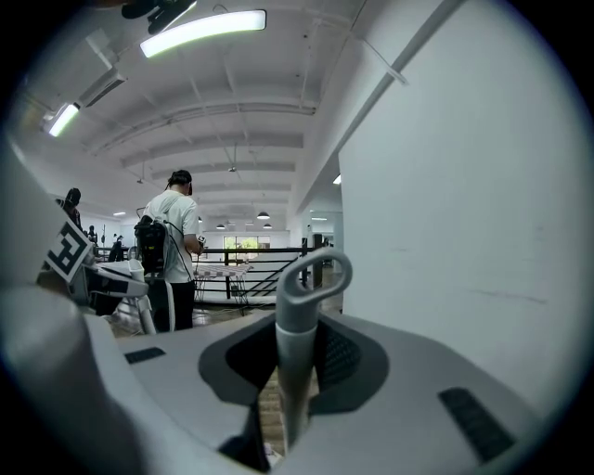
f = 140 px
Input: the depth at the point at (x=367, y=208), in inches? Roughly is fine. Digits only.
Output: 40
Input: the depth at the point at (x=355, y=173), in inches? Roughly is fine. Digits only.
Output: 45
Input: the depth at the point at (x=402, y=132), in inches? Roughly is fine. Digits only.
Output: 23
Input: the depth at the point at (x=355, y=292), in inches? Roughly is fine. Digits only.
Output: 46
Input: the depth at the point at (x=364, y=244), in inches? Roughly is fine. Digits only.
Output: 42
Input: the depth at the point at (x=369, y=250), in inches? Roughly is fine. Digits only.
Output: 39
